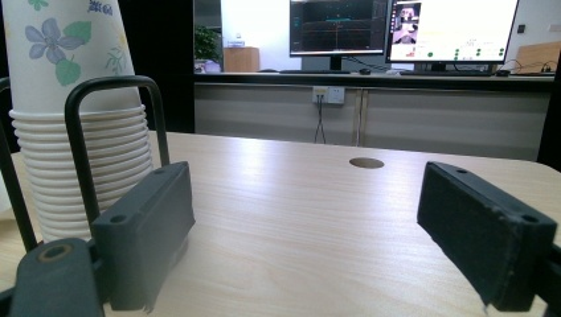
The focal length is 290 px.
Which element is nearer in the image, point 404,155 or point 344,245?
point 344,245

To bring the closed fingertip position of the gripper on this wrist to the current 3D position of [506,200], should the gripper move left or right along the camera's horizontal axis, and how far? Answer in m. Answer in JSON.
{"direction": "right", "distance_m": 0.046}

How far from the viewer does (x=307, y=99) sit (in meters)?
1.554

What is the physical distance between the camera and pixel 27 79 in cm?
15.0

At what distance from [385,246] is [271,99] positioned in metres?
1.453

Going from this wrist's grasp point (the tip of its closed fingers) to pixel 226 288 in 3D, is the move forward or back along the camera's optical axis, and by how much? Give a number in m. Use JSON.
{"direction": "forward", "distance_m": 0.070}

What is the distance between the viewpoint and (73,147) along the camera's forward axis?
14.4 cm

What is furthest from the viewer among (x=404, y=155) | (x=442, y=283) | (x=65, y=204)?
(x=404, y=155)

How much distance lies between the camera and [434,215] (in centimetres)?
8.9

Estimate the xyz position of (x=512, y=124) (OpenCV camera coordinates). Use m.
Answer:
(1.074, -0.153, 1.317)

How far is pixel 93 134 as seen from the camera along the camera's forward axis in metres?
0.161

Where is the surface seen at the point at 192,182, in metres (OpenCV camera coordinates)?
(-0.105, 0.030, 0.346)

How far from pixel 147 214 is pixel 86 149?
12.1cm

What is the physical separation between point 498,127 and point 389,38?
2.391 ft

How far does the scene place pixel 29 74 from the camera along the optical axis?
0.149 m

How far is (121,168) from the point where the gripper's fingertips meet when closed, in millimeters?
123

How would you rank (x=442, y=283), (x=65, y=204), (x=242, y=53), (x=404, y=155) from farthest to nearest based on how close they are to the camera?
(x=242, y=53), (x=404, y=155), (x=442, y=283), (x=65, y=204)

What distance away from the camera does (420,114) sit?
1424 millimetres

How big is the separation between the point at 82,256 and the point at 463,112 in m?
1.610

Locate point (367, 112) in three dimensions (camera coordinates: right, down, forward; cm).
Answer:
(45.4, -23.6, 150.1)

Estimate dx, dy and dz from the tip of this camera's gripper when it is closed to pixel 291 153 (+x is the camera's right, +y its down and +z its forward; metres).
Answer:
(0.010, -0.013, 0.346)

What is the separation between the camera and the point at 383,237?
239 millimetres

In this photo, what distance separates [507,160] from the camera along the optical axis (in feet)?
1.412

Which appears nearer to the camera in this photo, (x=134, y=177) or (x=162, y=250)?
(x=162, y=250)

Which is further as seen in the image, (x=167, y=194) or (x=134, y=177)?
(x=134, y=177)

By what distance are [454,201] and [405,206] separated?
22.9 centimetres

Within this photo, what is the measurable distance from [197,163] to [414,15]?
1.606 metres
